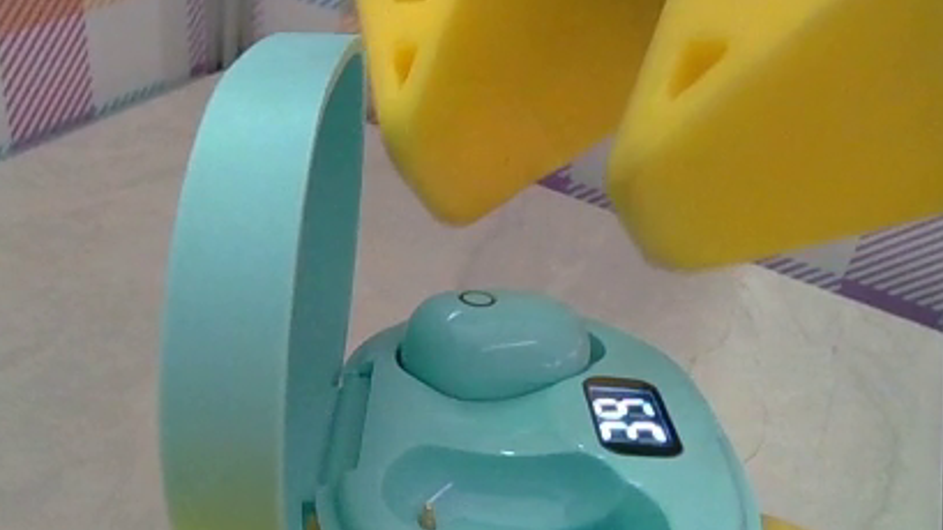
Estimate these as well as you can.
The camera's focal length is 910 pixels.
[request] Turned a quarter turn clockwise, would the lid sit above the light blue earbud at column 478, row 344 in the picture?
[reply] yes
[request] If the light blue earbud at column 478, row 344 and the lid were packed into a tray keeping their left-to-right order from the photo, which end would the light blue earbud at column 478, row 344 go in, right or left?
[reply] right
